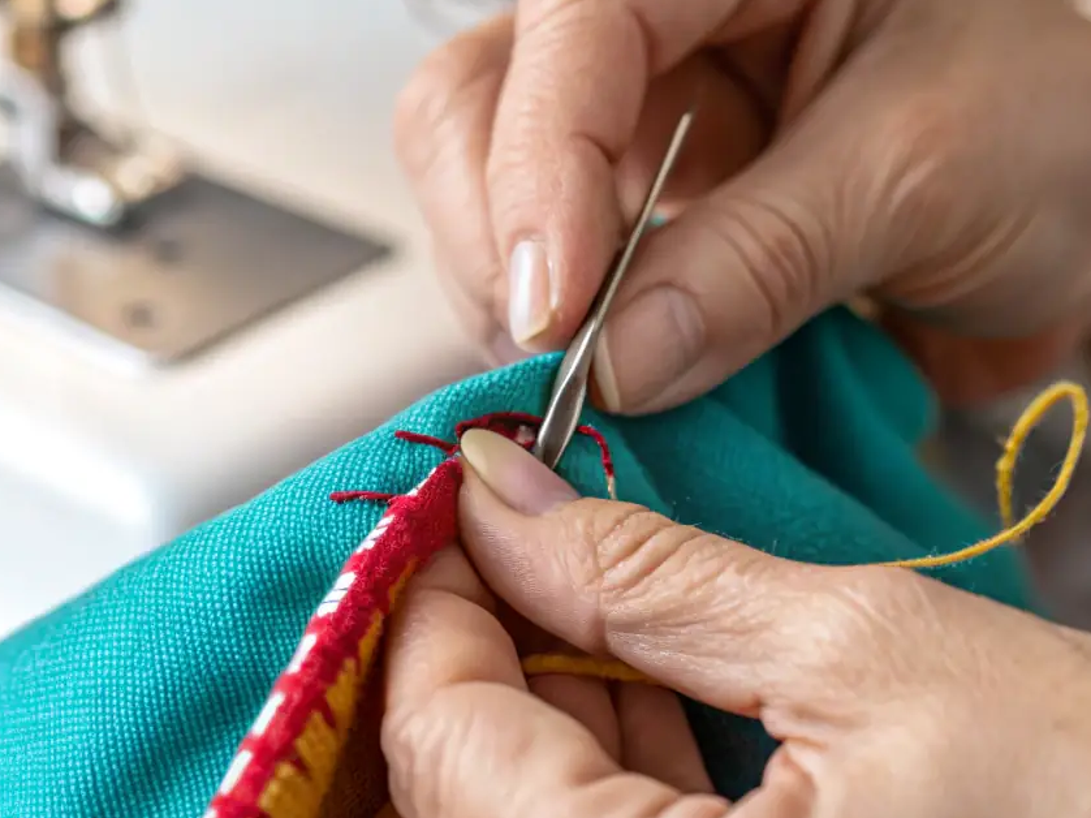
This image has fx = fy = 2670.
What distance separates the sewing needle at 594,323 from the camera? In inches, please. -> 15.9 inches from the camera.
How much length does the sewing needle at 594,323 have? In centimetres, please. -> I'd guess 5.6 centimetres.
